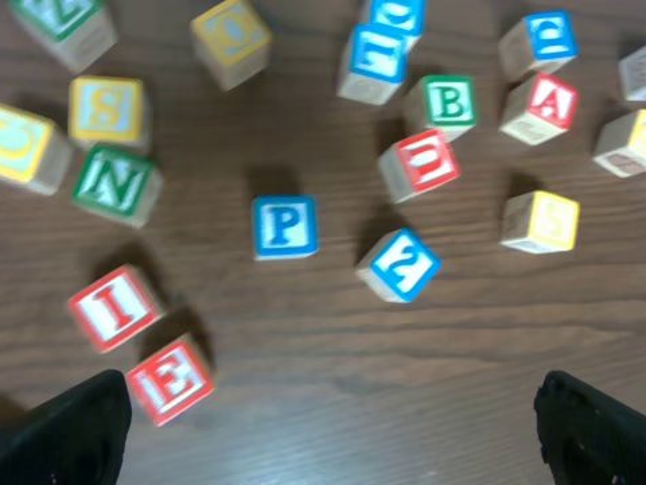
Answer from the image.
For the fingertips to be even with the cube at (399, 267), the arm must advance 0.13 metres.
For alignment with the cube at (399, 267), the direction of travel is right.
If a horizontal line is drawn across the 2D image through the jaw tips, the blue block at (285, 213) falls above it.
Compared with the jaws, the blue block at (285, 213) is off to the left.
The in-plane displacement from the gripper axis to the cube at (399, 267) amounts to 0.04 metres to the right and 0.04 metres down.
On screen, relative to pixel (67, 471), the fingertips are higher.
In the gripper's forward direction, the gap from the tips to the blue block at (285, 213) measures 0.13 metres.
